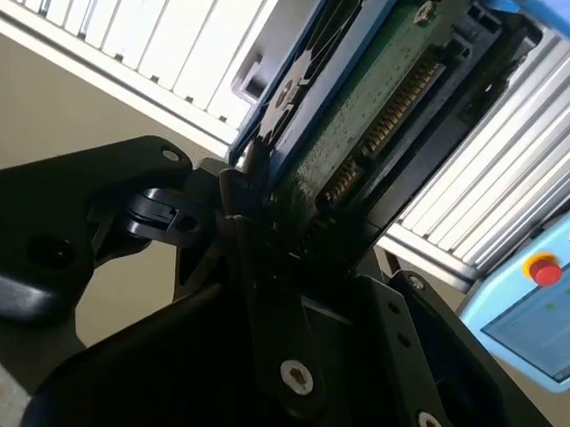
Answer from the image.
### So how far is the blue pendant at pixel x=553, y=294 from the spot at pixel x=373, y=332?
52.3 centimeters

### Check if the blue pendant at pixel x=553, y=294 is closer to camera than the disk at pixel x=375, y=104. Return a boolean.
False

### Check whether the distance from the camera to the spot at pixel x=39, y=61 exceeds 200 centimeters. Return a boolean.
False

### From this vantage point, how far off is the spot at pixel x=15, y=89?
125.5 centimeters

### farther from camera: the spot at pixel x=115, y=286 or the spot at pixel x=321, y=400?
The spot at pixel x=115, y=286

